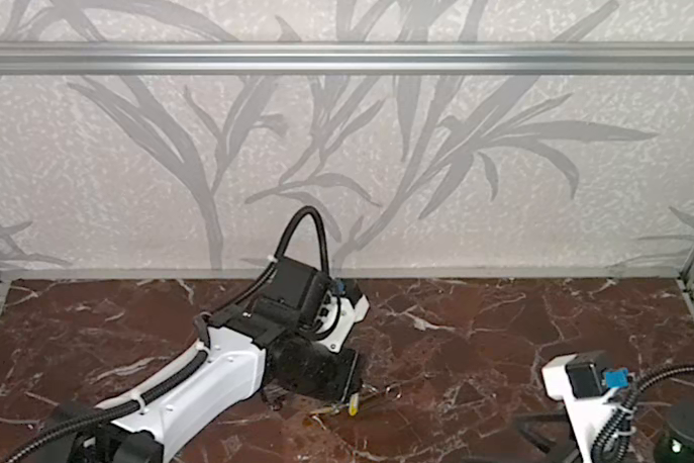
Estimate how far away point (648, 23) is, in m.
0.965
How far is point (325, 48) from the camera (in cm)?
98.1
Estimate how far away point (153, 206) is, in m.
1.182
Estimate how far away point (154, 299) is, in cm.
121.9
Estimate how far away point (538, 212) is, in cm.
120.4
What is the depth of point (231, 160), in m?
1.125
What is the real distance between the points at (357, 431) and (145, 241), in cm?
49.0
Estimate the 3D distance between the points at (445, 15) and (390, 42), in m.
0.077
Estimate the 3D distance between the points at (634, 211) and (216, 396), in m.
0.860
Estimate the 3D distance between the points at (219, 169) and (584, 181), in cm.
56.5
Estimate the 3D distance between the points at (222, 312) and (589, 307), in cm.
71.7
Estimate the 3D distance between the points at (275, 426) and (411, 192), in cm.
42.7
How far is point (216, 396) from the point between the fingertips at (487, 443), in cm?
25.9
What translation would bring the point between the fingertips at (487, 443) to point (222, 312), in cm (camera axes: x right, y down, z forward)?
-25.4, -12.4, 3.4
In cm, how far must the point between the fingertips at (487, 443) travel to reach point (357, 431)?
35.7
